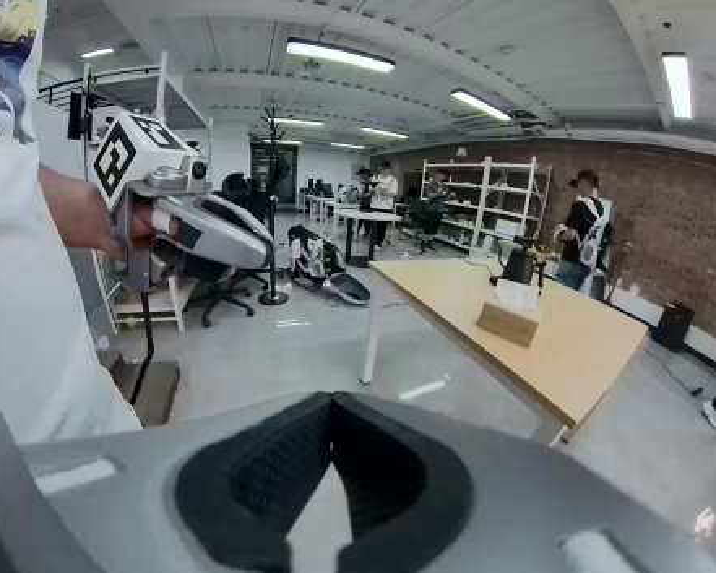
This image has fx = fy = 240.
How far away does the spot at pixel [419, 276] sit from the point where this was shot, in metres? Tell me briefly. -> 1.064 meters or so.
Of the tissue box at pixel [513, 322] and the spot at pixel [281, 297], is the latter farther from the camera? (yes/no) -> Yes
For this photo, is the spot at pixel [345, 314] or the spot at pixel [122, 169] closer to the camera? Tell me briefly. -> The spot at pixel [122, 169], by the look of it.
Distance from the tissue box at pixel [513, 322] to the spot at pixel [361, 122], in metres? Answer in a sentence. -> They're about 5.890 meters apart.
